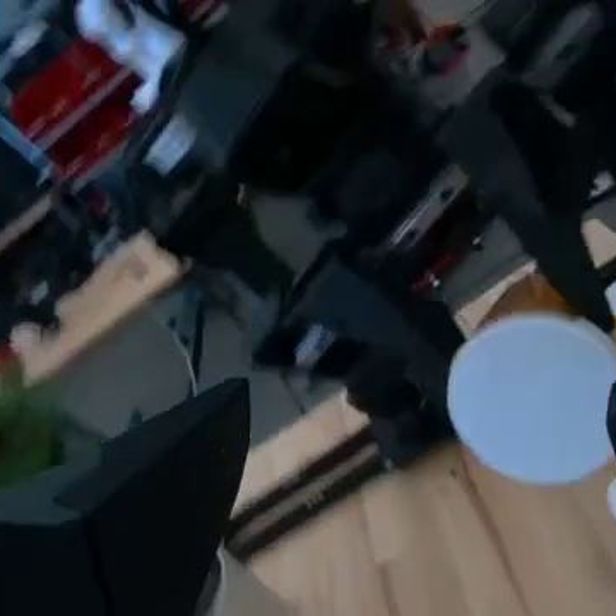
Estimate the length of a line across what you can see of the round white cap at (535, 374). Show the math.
Physical size ≈ 4.2 cm
Opposite edges: (520, 480), (544, 315)
Apparent size = √((544 - 520)² + (480 - 315)²) = 167 px
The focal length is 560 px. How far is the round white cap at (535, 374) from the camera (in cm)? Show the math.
Distance = focal length · physical size / apparent size = 560 · 4.2 / 167 = 14.1 cm
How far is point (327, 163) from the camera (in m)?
0.20
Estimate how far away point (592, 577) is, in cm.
50.5
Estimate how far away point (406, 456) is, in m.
0.71
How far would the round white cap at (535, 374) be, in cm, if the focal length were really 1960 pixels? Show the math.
Distance = focal length · physical size / apparent size = 1960 · 4.2 / 167 = 49.3 cm
